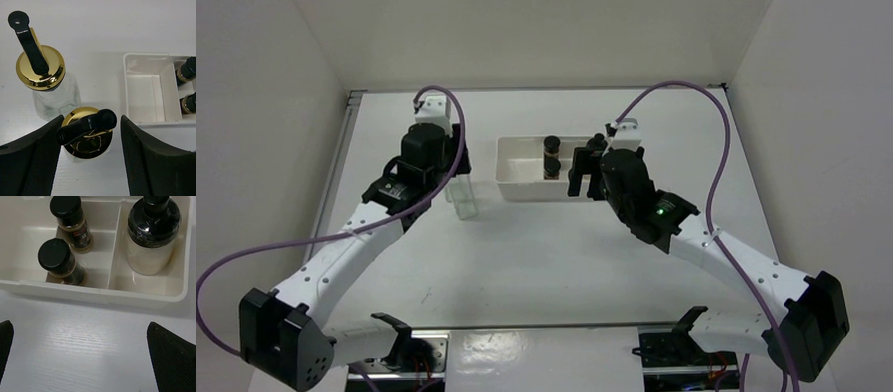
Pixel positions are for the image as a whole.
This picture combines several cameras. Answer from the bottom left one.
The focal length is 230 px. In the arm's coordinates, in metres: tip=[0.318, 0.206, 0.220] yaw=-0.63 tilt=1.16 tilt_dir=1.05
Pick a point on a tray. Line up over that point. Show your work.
Tray: at (71, 288)
Spot straight below the gripper: (118, 347)
Error right in the picture: about -0.043 m
Error up in the picture: about 0.064 m
Picture right, in the arm's axes = (cos(yaw), sin(yaw)) = (cos(-0.63), sin(-0.63)) = (0.808, -0.589)
Picture up, in the arm's axes = (-sin(yaw), cos(yaw)) = (0.589, 0.808)
Move = error right * picture right + error up * picture up = -0.043 * (0.808, -0.589) + 0.064 * (0.589, 0.808) = (0.003, 0.077) m
Target = tip + move = (0.318, 0.206) + (0.003, 0.077) = (0.321, 0.283) m
Length of the move = sqrt(0.003^2 + 0.077^2) = 0.077 m
Lined up before moving (within 0.02 m)? 0.077 >= 0.02, so no
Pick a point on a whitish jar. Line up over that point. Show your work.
Whitish jar: at (153, 231)
Spot straight below the gripper: (118, 347)
Error right in the picture: about 0.057 m
Error up in the picture: about 0.114 m
Picture right, in the arm's axes = (cos(yaw), sin(yaw)) = (cos(-0.63), sin(-0.63)) = (0.808, -0.589)
Picture up, in the arm's axes = (-sin(yaw), cos(yaw)) = (0.589, 0.808)
Move = error right * picture right + error up * picture up = 0.057 * (0.808, -0.589) + 0.114 * (0.589, 0.808) = (0.113, 0.059) m
Target = tip + move = (0.318, 0.206) + (0.113, 0.059) = (0.431, 0.265) m
Length of the move = sqrt(0.113^2 + 0.059^2) = 0.127 m
Lined up before moving (within 0.02 m)? 0.127 >= 0.02, so no
